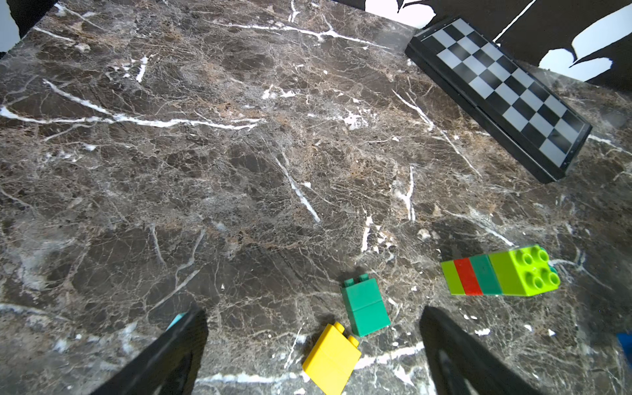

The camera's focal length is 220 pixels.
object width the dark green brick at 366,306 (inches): 1.4
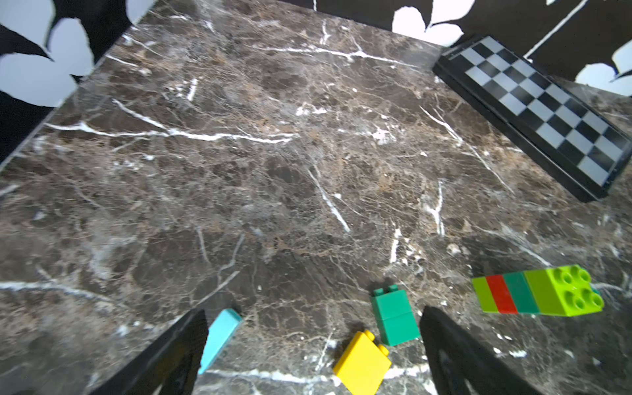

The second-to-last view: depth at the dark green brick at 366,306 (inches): 7.8
